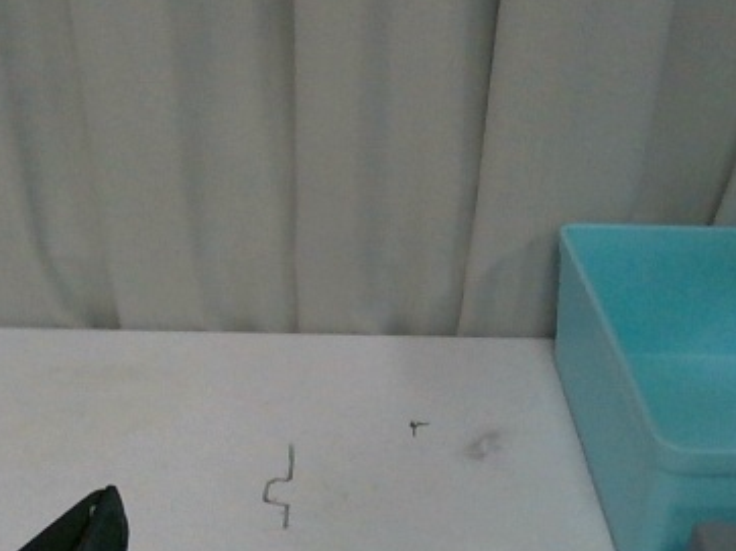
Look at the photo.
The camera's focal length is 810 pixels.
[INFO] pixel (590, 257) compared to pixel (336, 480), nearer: Pixel (336, 480).
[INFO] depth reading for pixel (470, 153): 53.1 cm.
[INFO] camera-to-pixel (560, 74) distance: 48.9 cm.
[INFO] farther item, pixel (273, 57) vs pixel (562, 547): Pixel (273, 57).
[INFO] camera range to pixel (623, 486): 41.0 cm.
